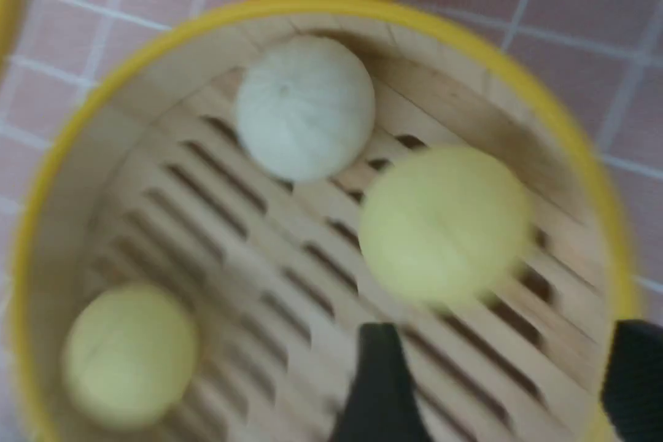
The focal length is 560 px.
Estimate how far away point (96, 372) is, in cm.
21.9
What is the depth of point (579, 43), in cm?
23.0
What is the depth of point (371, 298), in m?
0.222
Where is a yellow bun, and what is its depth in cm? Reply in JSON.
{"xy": [442, 224], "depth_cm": 18.1}
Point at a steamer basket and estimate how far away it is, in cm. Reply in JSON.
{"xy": [55, 185], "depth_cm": 23.9}
